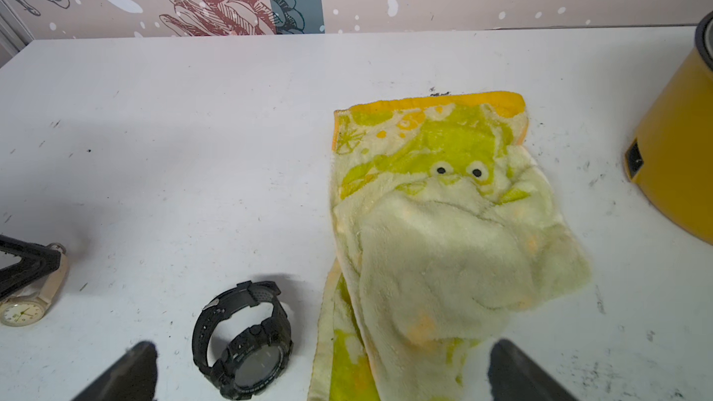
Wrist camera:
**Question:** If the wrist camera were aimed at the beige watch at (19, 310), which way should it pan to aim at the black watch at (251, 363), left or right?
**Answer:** right

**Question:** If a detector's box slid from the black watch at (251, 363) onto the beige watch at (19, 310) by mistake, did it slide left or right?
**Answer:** left

